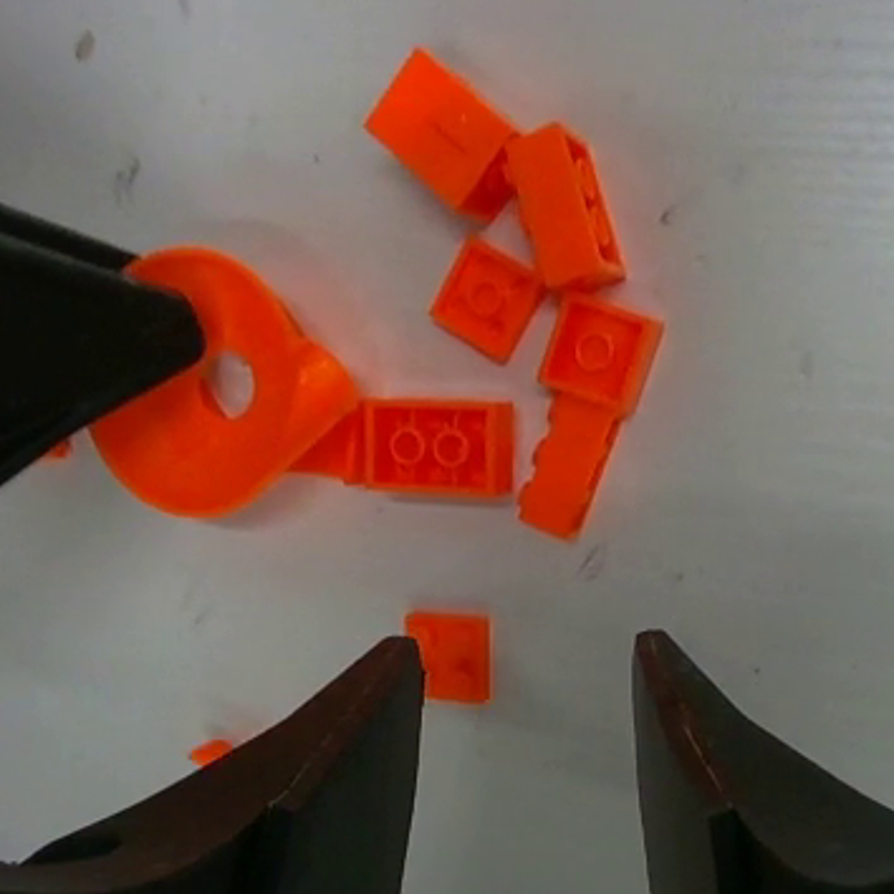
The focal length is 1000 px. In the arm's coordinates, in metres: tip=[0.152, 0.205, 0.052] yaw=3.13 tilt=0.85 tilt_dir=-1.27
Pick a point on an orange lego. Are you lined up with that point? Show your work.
Orange lego: at (430, 119)
Going straight down, the gripper lands at: (591, 619)
Offset right in the picture ~ -0.020 m
Offset up in the picture ~ 0.083 m
Picture right, in the arm's axes = (cos(yaw), sin(yaw)) = (cos(3.13), sin(3.13)) = (-1.000, 0.012)
Picture up, in the arm's axes = (-sin(yaw), cos(yaw)) = (-0.012, -1.000)
Move = offset right * picture right + offset up * picture up = -0.020 * (-1.000, 0.012) + 0.083 * (-0.012, -1.000) = (0.019, -0.083) m
Goal = tip + move = (0.152, 0.205) + (0.019, -0.083) = (0.171, 0.122) m
Distance to move = sqrt(0.019**2 + (-0.083)**2) = 0.085 m
Lined up (within 0.02 m)? 0.085 >= 0.02, so no
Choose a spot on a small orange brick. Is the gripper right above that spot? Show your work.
Small orange brick: at (458, 657)
Going straight down, the gripper lands at: (591, 619)
Offset right in the picture ~ -0.026 m
Offset up in the picture ~ -0.008 m
Picture right, in the arm's axes = (cos(yaw), sin(yaw)) = (cos(3.13), sin(3.13)) = (-1.000, 0.012)
Picture up, in the arm's axes = (-sin(yaw), cos(yaw)) = (-0.012, -1.000)
Move = offset right * picture right + offset up * picture up = -0.026 * (-1.000, 0.012) + (-0.008) * (-0.012, -1.000) = (0.026, 0.008) m
Goal = tip + move = (0.152, 0.205) + (0.026, 0.008) = (0.178, 0.213) m
Distance to move = sqrt(0.026**2 + 0.008**2) = 0.027 m
Lined up (within 0.02 m)? 0.027 >= 0.02, so no
